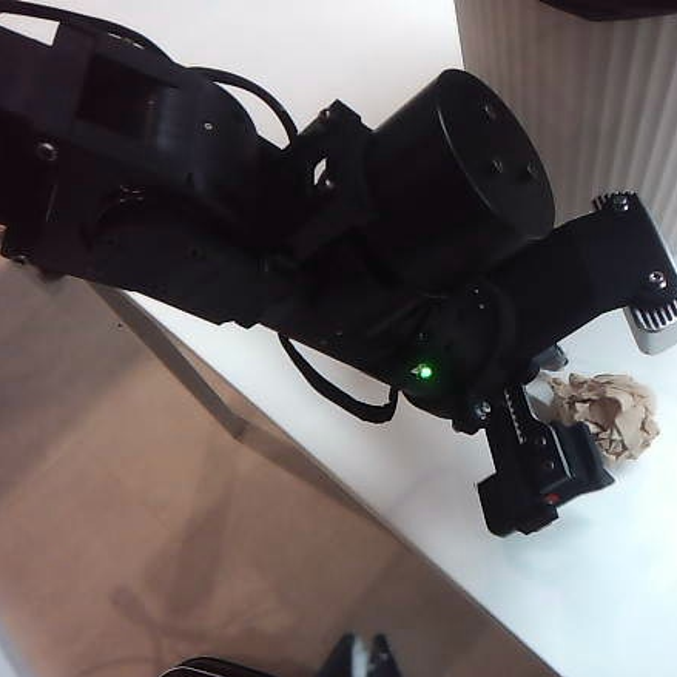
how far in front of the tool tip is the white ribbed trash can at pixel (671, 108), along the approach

283 mm.

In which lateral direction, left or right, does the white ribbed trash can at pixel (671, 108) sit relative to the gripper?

Right.

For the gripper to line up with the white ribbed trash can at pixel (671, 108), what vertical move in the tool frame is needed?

Up 13 mm.

